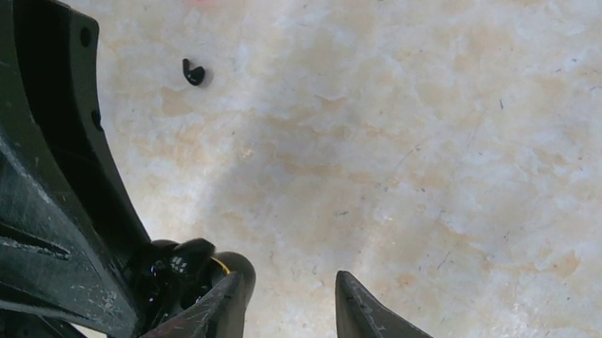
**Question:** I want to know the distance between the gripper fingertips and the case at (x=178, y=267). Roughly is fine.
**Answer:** approx. 4 centimetres

